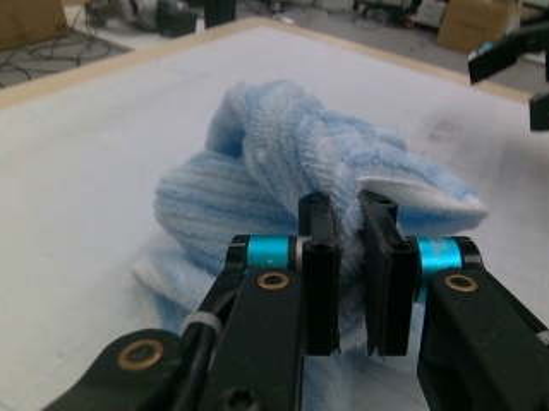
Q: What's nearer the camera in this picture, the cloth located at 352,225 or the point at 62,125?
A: cloth located at 352,225
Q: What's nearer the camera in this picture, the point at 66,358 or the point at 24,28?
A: point at 66,358
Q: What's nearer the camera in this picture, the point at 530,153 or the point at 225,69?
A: point at 530,153
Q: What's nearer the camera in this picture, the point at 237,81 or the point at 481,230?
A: point at 481,230
